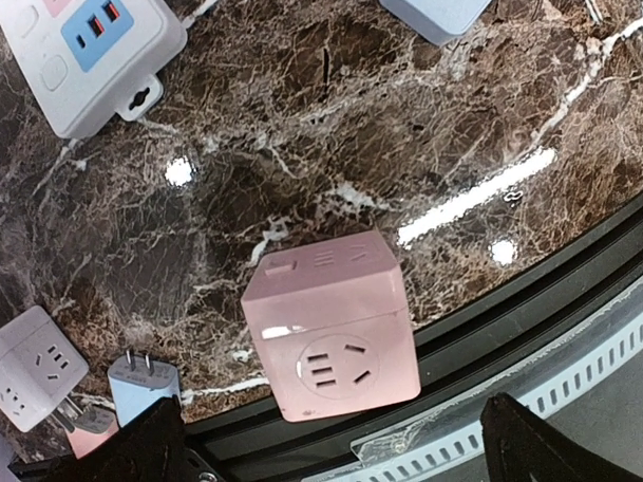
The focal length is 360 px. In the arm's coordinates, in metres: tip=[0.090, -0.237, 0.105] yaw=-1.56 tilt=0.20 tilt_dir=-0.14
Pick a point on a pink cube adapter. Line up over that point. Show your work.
Pink cube adapter: at (324, 304)
Where the gripper would land: (333, 355)
Error right in the image ~ -0.003 m
Error up in the image ~ 0.021 m
Image right, in the arm's axes = (cos(yaw), sin(yaw)) = (cos(-1.56), sin(-1.56)) = (0.011, -1.000)
Image up, in the arm's axes = (-sin(yaw), cos(yaw)) = (1.000, 0.011)
Move = error right * image right + error up * image up = -0.003 * (0.011, -1.000) + 0.021 * (1.000, 0.011) = (0.021, 0.003) m
Goal = tip + move = (0.090, -0.237) + (0.021, 0.003) = (0.111, -0.234) m
Distance to move = sqrt(0.021**2 + 0.003**2) = 0.021 m
Lined up already (within 0.02 m)? 0.021 >= 0.02, so no
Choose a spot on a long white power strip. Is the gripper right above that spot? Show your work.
Long white power strip: at (92, 37)
Where the gripper would land: (333, 355)
Error right in the image ~ -0.107 m
Error up in the image ~ 0.134 m
Image right, in the arm's axes = (cos(yaw), sin(yaw)) = (cos(-1.56), sin(-1.56)) = (0.011, -1.000)
Image up, in the arm's axes = (-sin(yaw), cos(yaw)) = (1.000, 0.011)
Move = error right * image right + error up * image up = -0.107 * (0.011, -1.000) + 0.134 * (1.000, 0.011) = (0.133, 0.108) m
Goal = tip + move = (0.090, -0.237) + (0.133, 0.108) = (0.223, -0.129) m
Distance to move = sqrt(0.133**2 + 0.108**2) = 0.171 m
Lined up (within 0.02 m)? 0.171 >= 0.02, so no
